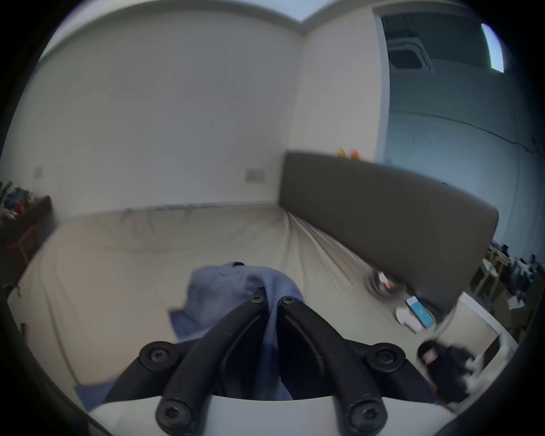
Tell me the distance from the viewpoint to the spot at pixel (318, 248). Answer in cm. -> 72 centimetres
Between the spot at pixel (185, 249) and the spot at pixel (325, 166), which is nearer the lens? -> The spot at pixel (185, 249)
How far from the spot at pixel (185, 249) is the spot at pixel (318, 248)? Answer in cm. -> 58 centimetres
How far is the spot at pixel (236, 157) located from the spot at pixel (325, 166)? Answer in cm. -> 53 centimetres
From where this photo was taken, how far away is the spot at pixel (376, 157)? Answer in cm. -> 66 centimetres
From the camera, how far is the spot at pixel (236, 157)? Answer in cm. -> 94 centimetres
